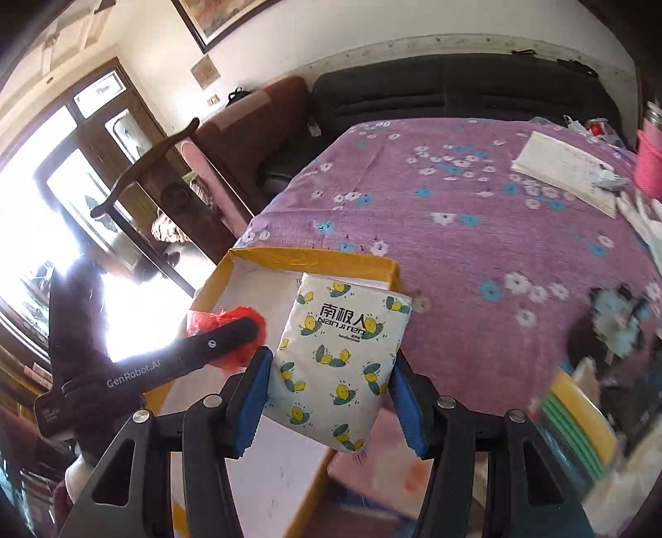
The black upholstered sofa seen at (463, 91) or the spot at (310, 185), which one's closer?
spot at (310, 185)
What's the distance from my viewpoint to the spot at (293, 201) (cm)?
41.1
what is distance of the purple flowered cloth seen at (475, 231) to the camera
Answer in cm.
24.3
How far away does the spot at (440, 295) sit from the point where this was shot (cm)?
22.1
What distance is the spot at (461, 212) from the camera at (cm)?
26.7
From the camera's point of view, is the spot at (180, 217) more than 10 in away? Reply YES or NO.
YES
